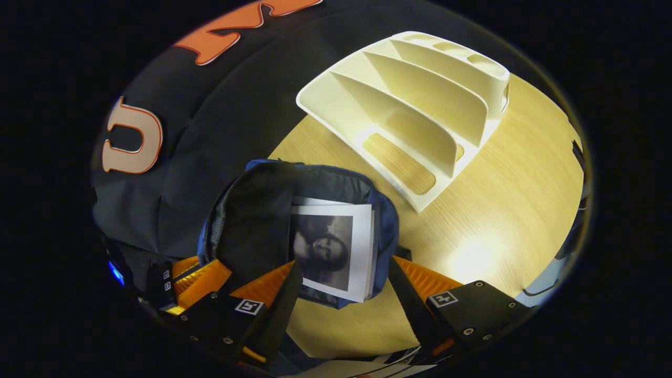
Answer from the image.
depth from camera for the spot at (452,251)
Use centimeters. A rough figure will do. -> 21 cm
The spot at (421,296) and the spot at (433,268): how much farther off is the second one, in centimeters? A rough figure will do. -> 15 cm
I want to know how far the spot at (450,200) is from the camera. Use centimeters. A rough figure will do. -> 24 cm
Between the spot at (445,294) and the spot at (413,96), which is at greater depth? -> the spot at (413,96)
